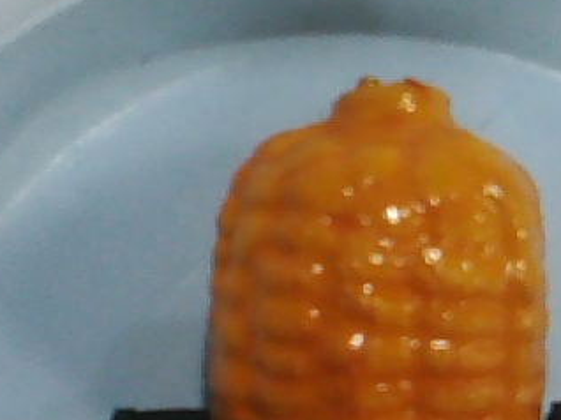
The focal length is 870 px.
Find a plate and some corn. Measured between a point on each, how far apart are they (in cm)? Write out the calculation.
Plate: at (6, 290), depth ≈ 13.1 cm
Corn: at (378, 345), depth ≈ 9.5 cm
Difference in the image plane ≈ 5.5 cm
Depth difference = 13.1 − 9.5 = 3.6 cm
Total distance = √(difference in the image plane² + depth difference²) = √(5.5² + 3.6²) = 6.6 cm
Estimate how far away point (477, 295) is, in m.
0.097
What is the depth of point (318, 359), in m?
0.096
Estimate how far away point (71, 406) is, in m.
0.134
